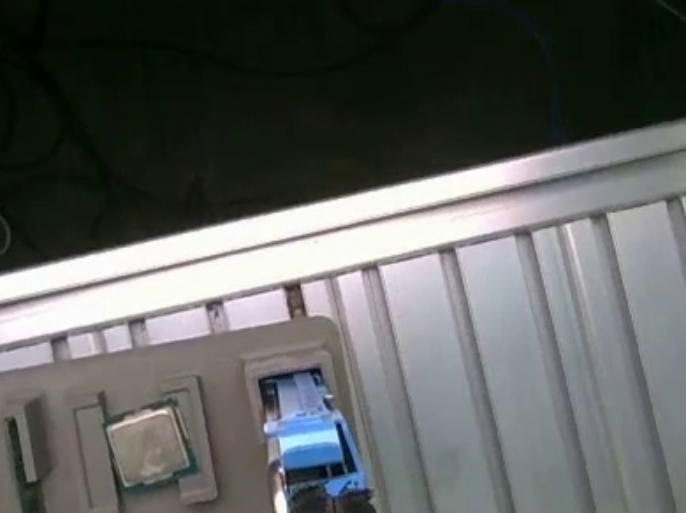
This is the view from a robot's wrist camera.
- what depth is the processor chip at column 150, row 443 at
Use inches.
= 12.7
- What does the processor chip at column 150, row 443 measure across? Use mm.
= 35
